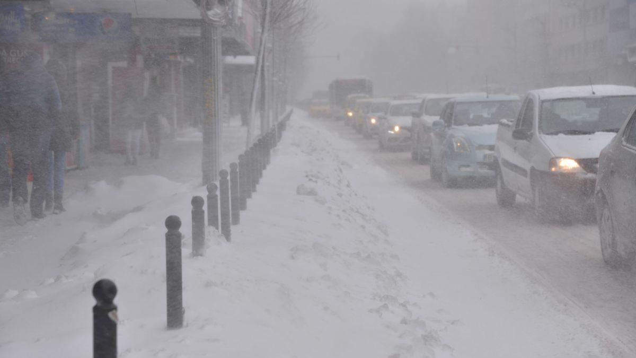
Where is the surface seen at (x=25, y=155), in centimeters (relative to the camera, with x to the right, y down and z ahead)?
(-342, -27, 1038)

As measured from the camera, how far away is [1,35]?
1449cm

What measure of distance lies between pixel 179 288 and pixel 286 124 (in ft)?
106

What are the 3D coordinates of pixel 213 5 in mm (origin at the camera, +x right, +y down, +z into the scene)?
(-1291, -2138, 10969)

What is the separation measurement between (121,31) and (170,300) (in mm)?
11027

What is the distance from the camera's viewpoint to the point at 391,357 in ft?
16.0

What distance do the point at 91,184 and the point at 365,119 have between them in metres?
23.9

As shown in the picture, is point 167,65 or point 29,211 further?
point 167,65

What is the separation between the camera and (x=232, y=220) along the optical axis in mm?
8500

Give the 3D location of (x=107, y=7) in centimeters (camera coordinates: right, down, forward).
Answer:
(-423, -344, 1789)

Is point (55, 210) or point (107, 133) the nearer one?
point (55, 210)

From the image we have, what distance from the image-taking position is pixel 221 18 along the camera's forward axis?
11.0m

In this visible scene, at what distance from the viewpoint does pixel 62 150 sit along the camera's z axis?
35.5ft

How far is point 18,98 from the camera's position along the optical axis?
10297mm

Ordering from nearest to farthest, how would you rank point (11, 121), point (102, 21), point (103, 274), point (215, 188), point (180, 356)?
point (180, 356), point (103, 274), point (215, 188), point (11, 121), point (102, 21)

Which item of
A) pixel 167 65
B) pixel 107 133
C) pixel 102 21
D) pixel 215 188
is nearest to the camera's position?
pixel 215 188

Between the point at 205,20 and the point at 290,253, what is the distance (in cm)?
485

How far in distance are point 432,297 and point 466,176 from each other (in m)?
8.36

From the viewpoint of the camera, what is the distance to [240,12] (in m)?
21.2

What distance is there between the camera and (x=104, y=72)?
70.1ft

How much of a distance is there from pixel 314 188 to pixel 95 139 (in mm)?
10886

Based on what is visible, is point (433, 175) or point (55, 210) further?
point (433, 175)

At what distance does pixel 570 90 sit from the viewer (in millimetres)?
11695
